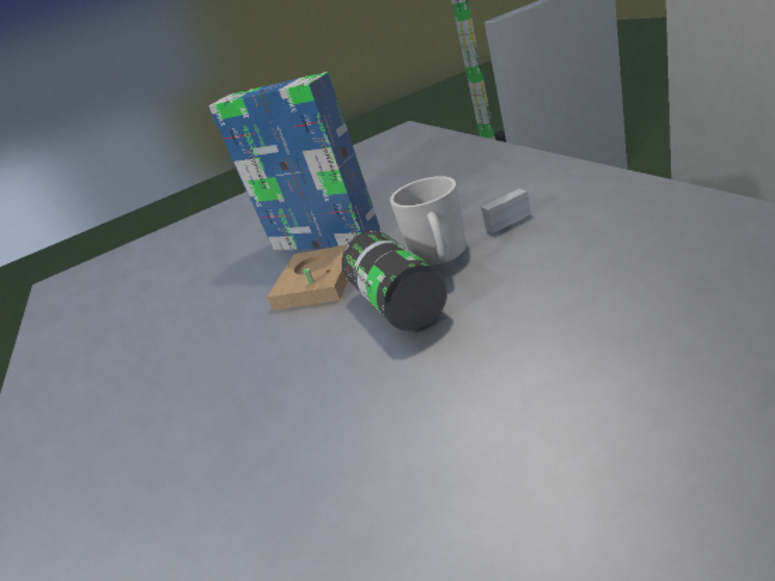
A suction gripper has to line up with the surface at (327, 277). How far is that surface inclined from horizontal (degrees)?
1°

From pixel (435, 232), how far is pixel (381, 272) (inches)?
3 in

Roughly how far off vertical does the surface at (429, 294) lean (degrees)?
0°

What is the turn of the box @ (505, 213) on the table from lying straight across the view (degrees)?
25°

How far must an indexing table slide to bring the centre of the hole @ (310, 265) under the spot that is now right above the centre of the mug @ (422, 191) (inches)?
6 in

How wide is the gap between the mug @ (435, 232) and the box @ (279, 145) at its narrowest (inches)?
3 in

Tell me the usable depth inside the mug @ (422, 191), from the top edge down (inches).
3 in

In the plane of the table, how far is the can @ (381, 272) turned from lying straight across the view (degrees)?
65°

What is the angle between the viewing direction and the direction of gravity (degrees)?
60°

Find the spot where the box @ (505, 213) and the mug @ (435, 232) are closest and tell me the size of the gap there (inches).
1 in

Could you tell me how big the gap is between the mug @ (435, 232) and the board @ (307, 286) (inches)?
3 in

